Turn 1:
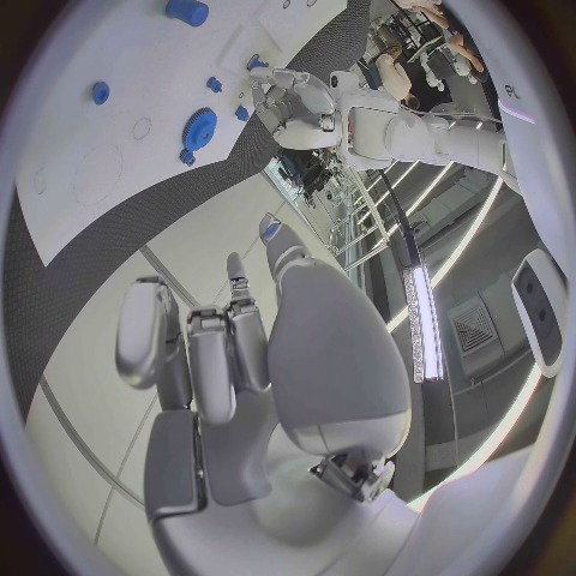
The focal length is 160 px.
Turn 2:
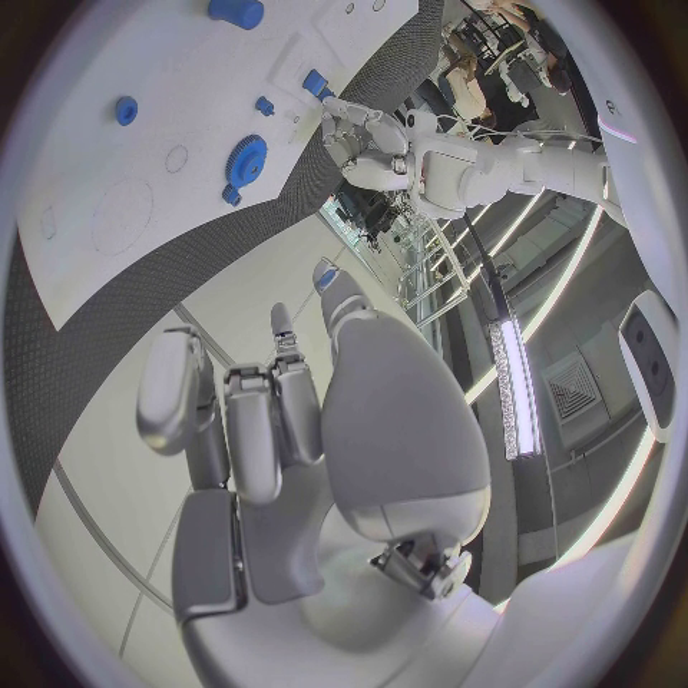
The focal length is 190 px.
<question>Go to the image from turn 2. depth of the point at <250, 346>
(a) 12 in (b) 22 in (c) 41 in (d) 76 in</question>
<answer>(c) 41 in</answer>
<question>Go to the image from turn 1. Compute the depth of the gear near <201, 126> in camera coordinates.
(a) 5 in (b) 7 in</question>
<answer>(b) 7 in</answer>
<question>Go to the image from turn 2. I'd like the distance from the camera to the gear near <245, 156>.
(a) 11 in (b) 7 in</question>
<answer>(b) 7 in</answer>
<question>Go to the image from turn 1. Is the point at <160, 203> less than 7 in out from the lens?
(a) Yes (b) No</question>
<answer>(b) No</answer>
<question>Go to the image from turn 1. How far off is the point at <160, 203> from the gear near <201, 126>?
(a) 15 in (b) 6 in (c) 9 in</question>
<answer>(b) 6 in</answer>
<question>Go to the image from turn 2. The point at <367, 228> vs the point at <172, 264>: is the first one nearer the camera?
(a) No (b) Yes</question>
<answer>(a) No</answer>
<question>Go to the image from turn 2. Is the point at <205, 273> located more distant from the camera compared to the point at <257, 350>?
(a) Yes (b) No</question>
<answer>(b) No</answer>
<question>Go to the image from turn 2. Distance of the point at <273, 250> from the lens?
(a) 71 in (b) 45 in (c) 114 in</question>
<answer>(b) 45 in</answer>
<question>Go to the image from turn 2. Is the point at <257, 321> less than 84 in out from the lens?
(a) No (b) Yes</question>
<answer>(b) Yes</answer>
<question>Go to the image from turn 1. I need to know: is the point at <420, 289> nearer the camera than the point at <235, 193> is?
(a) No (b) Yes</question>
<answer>(b) Yes</answer>
